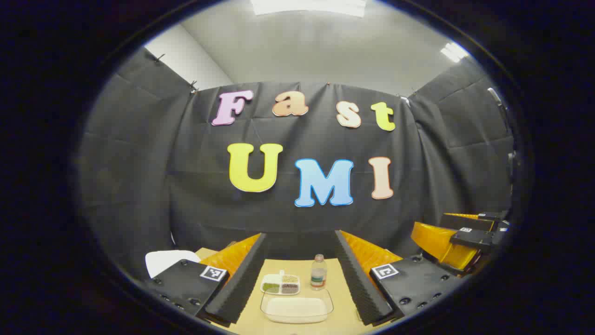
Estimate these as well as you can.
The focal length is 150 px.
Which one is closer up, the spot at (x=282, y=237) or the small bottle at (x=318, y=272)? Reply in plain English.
That's the small bottle at (x=318, y=272).
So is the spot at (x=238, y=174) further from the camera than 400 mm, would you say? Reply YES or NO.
YES.
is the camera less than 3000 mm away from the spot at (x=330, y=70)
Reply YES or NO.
YES.
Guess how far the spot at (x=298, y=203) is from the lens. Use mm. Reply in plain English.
It's about 872 mm away.
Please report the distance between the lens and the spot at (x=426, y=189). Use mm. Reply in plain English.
Roughly 625 mm.
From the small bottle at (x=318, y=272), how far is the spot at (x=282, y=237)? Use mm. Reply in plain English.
I get 456 mm.
